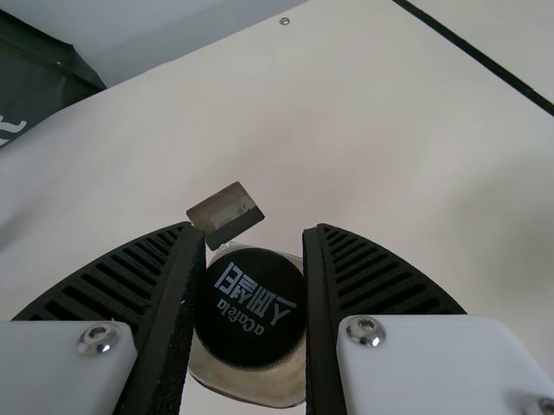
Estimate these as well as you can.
Need depth of the spot at pixel (363, 197) from the camera. Tell me briefly. Answer: Approximately 34.3cm.
Between the spot at pixel (287, 341) and the spot at pixel (116, 184), which is further from where the shot was taken? Tell me briefly. Answer: The spot at pixel (116, 184), I'd say.
What's the depth to the spot at pixel (96, 16)? Answer in a sentence. Answer: I'd say 52.3cm.
